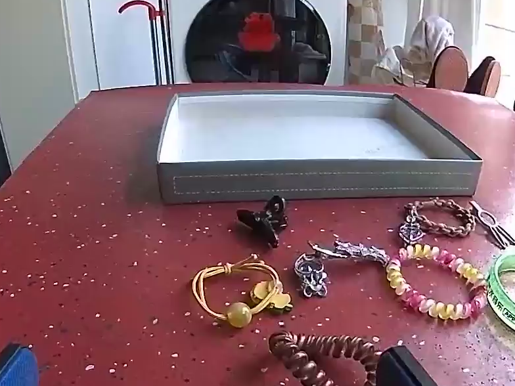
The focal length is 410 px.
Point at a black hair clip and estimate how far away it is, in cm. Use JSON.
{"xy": [267, 222], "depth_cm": 27.6}
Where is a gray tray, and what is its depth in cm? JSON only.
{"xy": [227, 144], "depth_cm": 41.9}
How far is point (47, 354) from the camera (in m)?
0.206
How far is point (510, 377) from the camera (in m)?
0.165
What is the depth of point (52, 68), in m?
1.009
